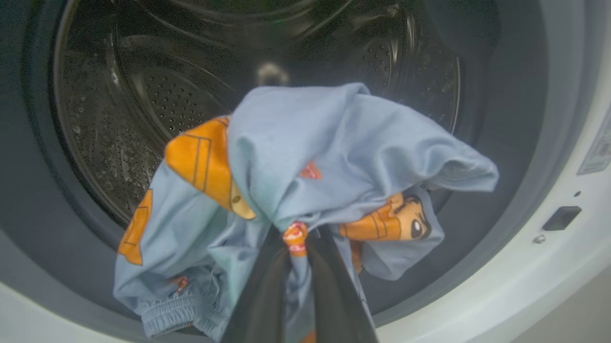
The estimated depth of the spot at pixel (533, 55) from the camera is 3 in.
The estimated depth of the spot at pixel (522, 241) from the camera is 6 in.
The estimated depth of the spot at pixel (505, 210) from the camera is 5 in.
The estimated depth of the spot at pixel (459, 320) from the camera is 9 in.
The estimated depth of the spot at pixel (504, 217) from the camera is 5 in.
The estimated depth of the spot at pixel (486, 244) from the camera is 6 in.
